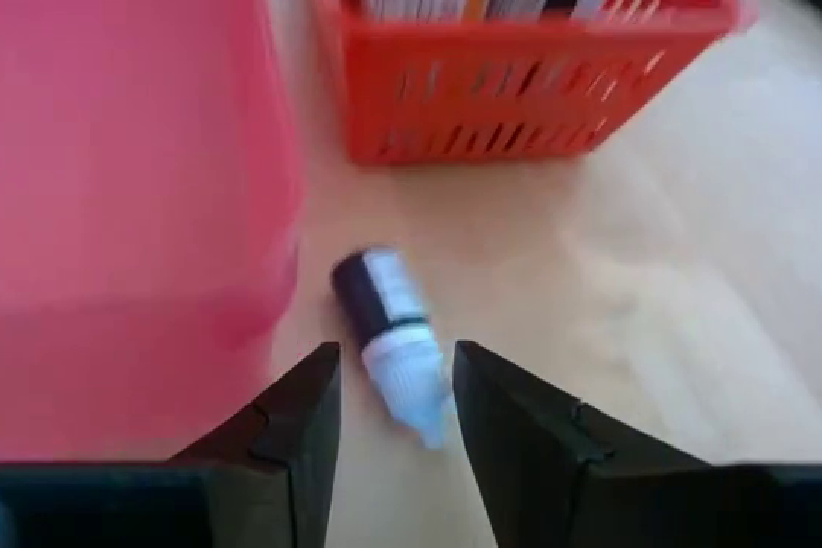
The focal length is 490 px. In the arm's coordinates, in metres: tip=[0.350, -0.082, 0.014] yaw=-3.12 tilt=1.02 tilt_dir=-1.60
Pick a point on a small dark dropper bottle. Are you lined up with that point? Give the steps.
Small dark dropper bottle: at (390, 338)
Going straight down, the gripper lands at: (393, 368)
Error right in the picture ~ -0.001 m
Error up in the picture ~ 0.007 m
Picture right, in the arm's axes = (cos(yaw), sin(yaw)) = (cos(-3.12), sin(-3.12)) = (-1.000, -0.022)
Picture up, in the arm's axes = (-sin(yaw), cos(yaw)) = (0.022, -1.000)
Move = error right * picture right + error up * picture up = -0.001 * (-1.000, -0.022) + 0.007 * (0.022, -1.000) = (0.001, -0.007) m
Goal = tip + move = (0.350, -0.082) + (0.001, -0.007) = (0.351, -0.089) m
Distance to move = sqrt(0.001**2 + (-0.007)**2) = 0.007 m
Lined up (within 0.02 m)? 0.007 < 0.02, so yes
